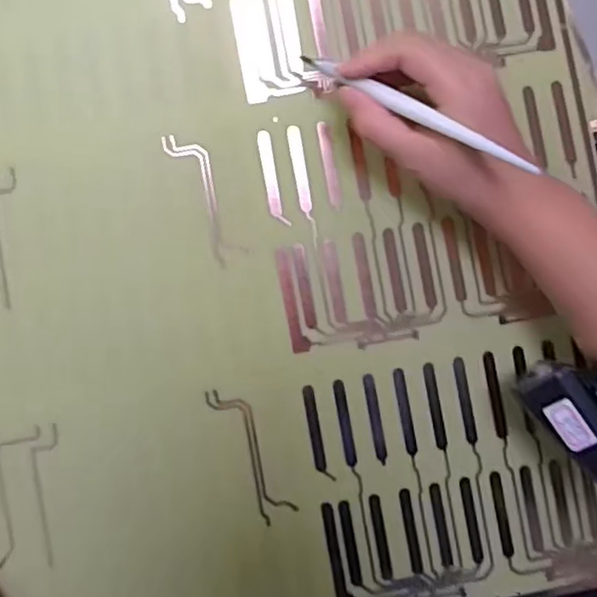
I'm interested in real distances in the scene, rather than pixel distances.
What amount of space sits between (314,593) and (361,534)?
4.6cm

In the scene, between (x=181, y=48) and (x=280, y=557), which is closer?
(x=181, y=48)

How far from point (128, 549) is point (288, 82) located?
1.004 ft

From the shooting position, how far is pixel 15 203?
1.268 feet

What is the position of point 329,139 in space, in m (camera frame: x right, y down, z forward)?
(0.019, -0.101, 0.404)

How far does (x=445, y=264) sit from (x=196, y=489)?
0.208 metres

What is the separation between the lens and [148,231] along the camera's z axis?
0.403 m

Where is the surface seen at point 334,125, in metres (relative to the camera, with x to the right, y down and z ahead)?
(0.022, -0.109, 0.402)

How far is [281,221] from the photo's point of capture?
41.0cm

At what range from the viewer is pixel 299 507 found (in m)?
0.442

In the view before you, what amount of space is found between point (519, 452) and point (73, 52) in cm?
37.4

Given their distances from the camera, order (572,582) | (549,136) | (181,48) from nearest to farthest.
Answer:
1. (181,48)
2. (549,136)
3. (572,582)

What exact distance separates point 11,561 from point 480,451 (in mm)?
295

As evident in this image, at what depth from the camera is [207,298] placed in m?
0.416

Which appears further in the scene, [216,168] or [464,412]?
[464,412]

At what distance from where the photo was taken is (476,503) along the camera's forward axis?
1.491 ft

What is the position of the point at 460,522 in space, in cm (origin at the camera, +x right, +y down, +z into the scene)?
(9.6, 13.1, 45.5)

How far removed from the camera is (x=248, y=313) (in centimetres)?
42.0

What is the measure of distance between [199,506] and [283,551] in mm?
58

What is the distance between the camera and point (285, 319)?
1.384 feet

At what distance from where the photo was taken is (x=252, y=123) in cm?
39.5

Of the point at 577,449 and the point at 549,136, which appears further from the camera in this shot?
the point at 549,136

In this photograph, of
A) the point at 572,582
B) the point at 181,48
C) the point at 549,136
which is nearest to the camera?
the point at 181,48
